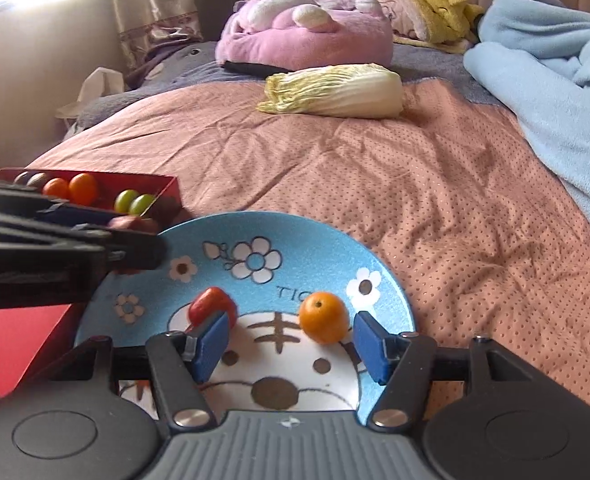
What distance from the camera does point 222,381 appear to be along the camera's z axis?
0.18 metres

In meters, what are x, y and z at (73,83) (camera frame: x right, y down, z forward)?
(-0.978, -0.693, 1.132)

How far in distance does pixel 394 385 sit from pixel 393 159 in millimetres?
307

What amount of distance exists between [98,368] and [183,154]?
0.35 meters

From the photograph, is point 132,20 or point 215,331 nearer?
point 215,331

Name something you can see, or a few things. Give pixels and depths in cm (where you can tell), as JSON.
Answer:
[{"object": "orange fruit", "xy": [323, 317], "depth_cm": 18.5}, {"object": "red fruit", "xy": [211, 304]}, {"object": "tray", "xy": [166, 184]}, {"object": "plate", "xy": [314, 245], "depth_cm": 24.6}]

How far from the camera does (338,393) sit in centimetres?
17.4

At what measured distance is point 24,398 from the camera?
4.8 cm

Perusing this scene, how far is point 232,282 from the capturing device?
0.794 ft

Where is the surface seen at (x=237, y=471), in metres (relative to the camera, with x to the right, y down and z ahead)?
(-0.009, 0.036, 0.043)

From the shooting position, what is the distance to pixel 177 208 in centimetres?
29.8

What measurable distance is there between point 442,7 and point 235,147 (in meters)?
0.98

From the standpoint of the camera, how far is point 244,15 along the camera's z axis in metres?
0.60

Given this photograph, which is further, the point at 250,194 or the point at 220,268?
the point at 250,194

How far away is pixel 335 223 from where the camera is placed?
276 millimetres

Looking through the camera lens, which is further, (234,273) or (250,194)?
(250,194)

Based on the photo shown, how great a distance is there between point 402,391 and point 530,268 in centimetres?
23.9

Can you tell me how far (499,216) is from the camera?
275 millimetres
